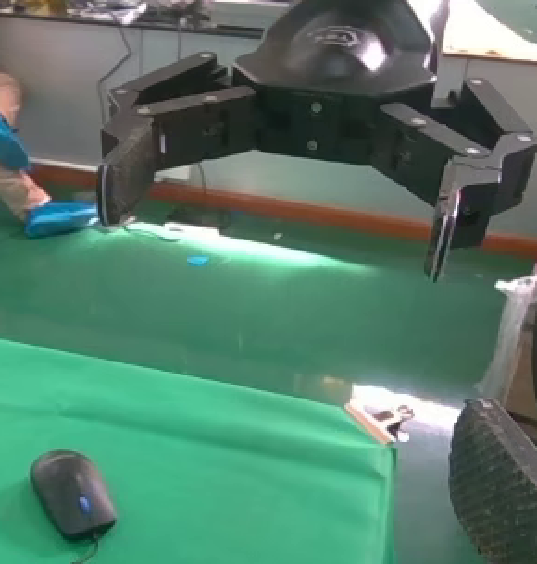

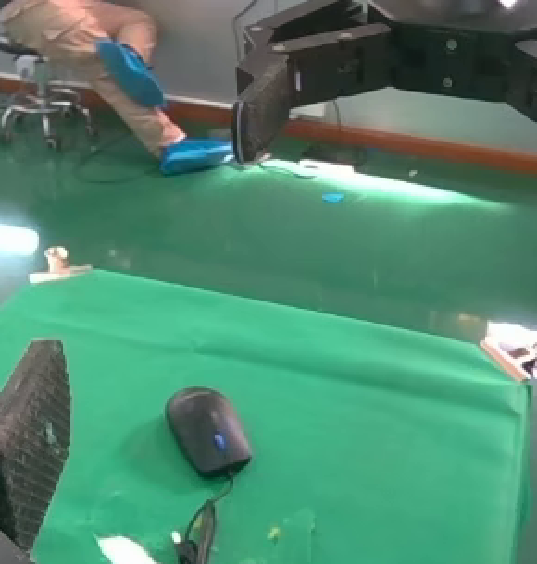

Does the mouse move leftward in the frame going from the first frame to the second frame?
No.
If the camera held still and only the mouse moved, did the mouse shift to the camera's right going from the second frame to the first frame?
No.
